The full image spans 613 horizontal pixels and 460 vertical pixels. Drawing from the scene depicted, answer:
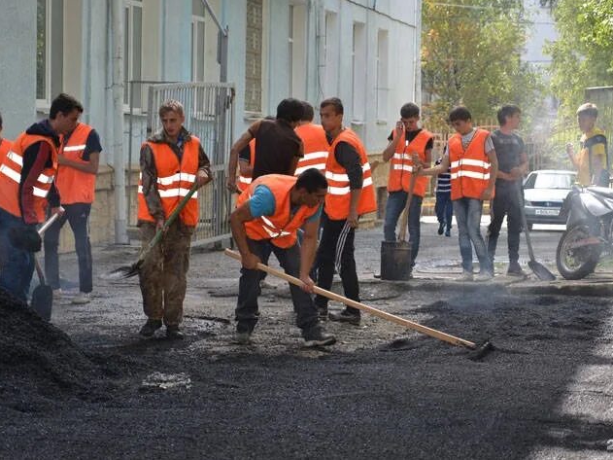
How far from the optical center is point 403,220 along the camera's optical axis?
547 inches

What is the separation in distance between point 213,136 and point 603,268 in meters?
5.03

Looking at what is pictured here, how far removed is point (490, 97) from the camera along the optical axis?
182 ft

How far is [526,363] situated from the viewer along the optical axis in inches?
350

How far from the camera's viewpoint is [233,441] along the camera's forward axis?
6331 millimetres

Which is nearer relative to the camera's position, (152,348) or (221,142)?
(152,348)

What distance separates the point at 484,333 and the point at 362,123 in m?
20.7

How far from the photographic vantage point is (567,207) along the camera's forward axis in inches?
579

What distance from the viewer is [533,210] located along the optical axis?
94.1 feet

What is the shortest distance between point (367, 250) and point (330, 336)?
1045 cm

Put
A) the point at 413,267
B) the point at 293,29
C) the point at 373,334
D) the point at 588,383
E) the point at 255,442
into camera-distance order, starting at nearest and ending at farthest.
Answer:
the point at 255,442 < the point at 588,383 < the point at 373,334 < the point at 413,267 < the point at 293,29

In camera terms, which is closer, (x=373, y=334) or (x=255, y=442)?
(x=255, y=442)

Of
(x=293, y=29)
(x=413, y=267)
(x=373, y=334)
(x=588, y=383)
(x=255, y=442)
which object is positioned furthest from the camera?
(x=293, y=29)

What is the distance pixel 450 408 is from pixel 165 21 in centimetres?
1334

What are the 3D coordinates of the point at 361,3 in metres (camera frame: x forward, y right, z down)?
(30.33, 1.21, -4.93)

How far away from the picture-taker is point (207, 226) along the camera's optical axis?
17.4m

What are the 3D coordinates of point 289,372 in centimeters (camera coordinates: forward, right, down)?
(848, -10, 87)

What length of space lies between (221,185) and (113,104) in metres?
1.77

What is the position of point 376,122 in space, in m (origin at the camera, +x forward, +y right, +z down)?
(32.07, 1.61, -2.48)

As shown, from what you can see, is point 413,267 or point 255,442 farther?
point 413,267

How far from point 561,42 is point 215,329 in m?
37.2

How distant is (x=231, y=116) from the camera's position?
696 inches

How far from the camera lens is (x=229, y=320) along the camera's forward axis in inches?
431
